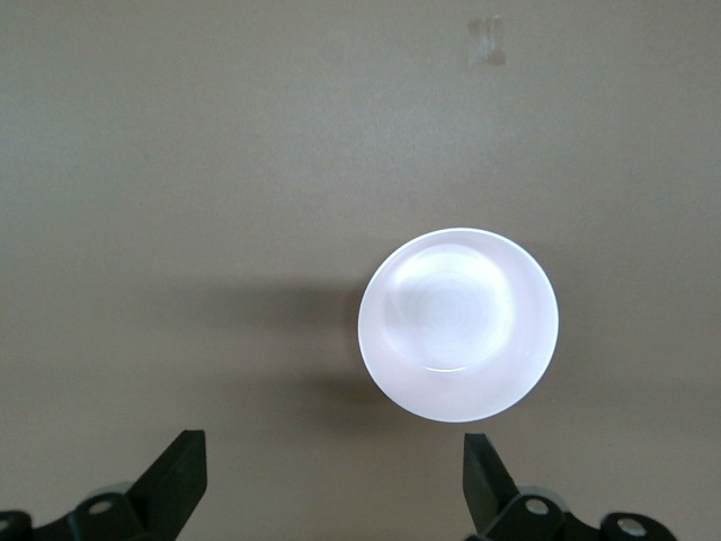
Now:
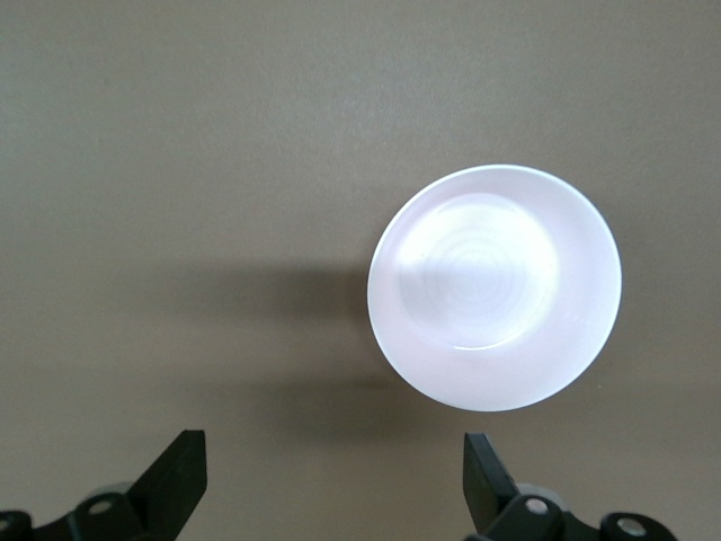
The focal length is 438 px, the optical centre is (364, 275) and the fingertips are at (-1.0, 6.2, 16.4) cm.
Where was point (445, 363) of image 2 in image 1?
[421, 382]
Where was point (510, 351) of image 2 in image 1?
[476, 372]
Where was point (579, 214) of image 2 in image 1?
[528, 269]
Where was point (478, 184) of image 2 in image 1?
[449, 238]
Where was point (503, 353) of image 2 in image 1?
[469, 374]
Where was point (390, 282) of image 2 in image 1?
[377, 315]
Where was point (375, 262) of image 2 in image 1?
[365, 300]
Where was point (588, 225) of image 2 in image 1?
[534, 278]
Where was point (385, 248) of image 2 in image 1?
[373, 288]
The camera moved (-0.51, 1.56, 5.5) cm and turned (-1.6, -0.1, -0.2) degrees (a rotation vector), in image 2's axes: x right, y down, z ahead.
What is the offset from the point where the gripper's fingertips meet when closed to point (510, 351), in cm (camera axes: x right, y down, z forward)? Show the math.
In image 1: (476, 372)
Lens distortion: small
Without the rotation = (476, 372) rotated by (1.6, 0.1, 0.2) degrees = (476, 360)
Parallax in x = 476 − 510 = -34 px
Pixels from centre = 476 − 364 = 112 px
Depth = (focal length × move right − pixels from centre × move ahead) / parallax = (438 × (-0.51) − 112 × 5.5) / (-34) = (-223.38 − 616) / (-34) = -839.38 / (-34) = 24.7 cm
Right of the camera = (x − centre x) × depth / focal length = (510 − 364) × 24.7 / 438 = 8.2 cm
Down from the camera = (y − centre y) × depth / focal length = (351 − 275) × 24.7 / 438 = 4.3 cm
Offset = (right, down, depth) − fingertips = (8.2, 4.3, 24.7) − (-1.0, 6.2, 16.4) = (9.2, -1.9, 8.3) cm
Between the fingers? no
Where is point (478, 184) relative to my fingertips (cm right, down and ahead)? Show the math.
In image 1: (449, 238)
Lens distortion: small
Without the rotation = (449, 238) rotated by (1.6, 0.1, 0.2) degrees = (450, 226)
Parallax in y = 226 − 184 = 42 px
Pixels from centre = 226 − 275 = -49 px
Depth = (focal length × move down − pixels from centre × move ahead) / parallax = (438 × 1.56 − (-49) × 5.5) / 42 = (683.28 − (-269.5)) / 42 = 952.78 / 42 = 22.7 cm
Right of the camera = (x − centre x) × depth / focal length = (478 − 364) × 22.7 / 438 = 5.9 cm
Down from the camera = (y − centre y) × depth / focal length = (184 − 275) × 22.7 / 438 = -4.7 cm
Offset = (right, down, depth) − fingertips = (5.9, -4.7, 22.7) − (-1.0, 6.2, 16.4) = (6.9, -10.9, 6.3) cm
Between the fingers? no
